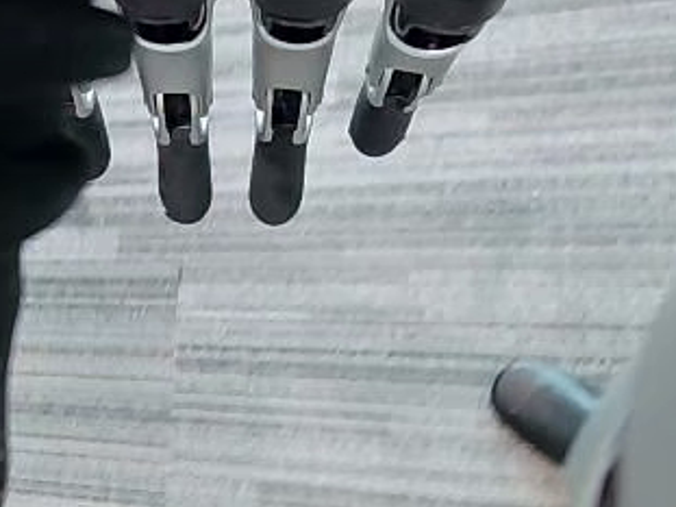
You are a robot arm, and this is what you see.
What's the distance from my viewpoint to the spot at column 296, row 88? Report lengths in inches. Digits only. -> 5
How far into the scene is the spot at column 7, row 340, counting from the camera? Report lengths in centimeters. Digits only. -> 6
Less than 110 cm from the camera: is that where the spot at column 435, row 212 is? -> yes
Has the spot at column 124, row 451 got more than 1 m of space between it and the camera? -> no
